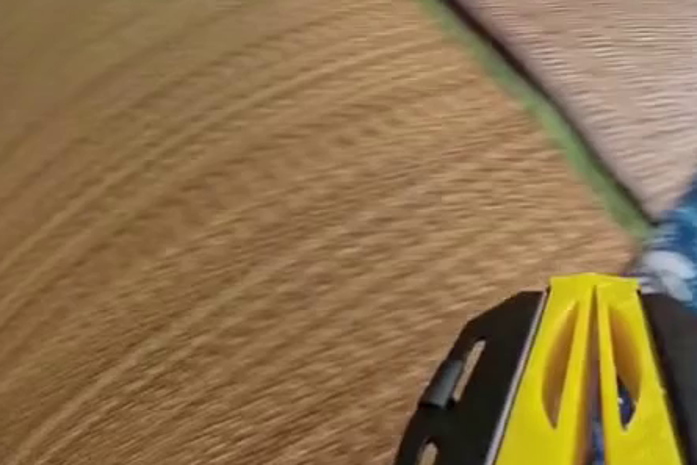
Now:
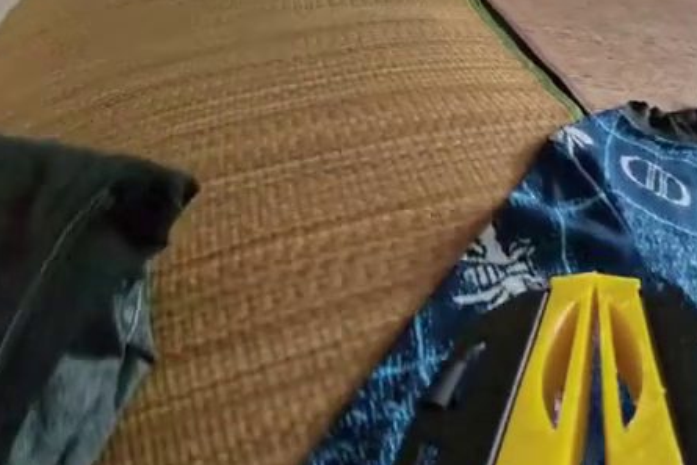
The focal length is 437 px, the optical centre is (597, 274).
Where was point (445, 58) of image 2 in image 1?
[299, 64]
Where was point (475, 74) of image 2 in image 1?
[351, 86]
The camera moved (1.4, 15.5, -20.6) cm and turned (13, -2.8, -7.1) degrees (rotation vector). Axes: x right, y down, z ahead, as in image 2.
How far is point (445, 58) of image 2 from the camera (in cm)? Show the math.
Same point in image 1: (299, 64)
Lens distortion: too large to triangulate
Estimated depth ≈ 47.2 cm
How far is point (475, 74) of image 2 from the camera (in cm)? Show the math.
Same point in image 1: (351, 86)
Lens distortion: too large to triangulate
Estimated depth ≈ 46.8 cm
